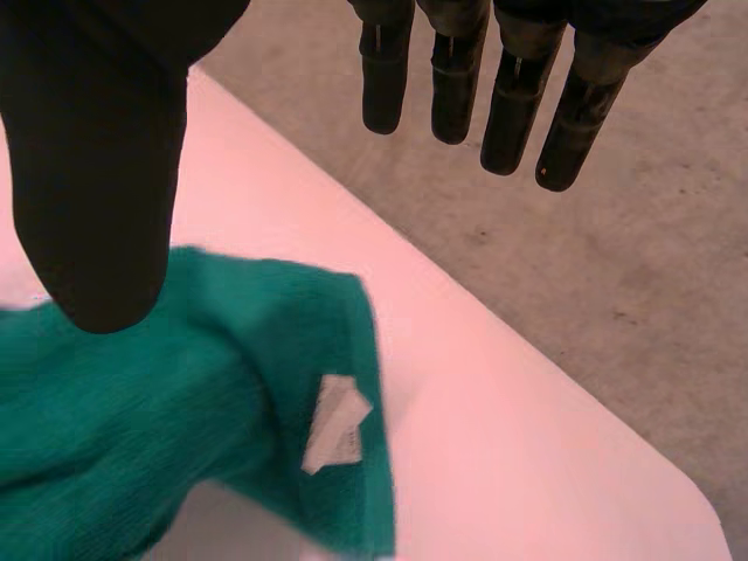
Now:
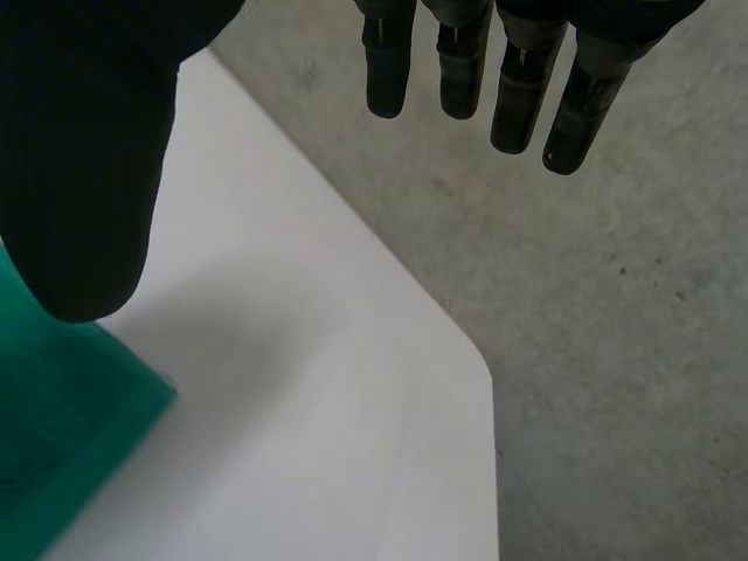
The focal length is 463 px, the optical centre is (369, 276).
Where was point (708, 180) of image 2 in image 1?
out of view
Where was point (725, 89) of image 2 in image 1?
out of view
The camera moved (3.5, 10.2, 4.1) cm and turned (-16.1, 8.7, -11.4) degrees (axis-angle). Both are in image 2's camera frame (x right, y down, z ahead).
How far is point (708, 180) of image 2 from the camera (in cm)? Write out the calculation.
In image 1: out of view, so can't triangulate
Estimated depth ≈ 52.0 cm
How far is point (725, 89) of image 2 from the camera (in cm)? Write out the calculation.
In image 1: out of view, so can't triangulate
Estimated depth ≈ 48.1 cm
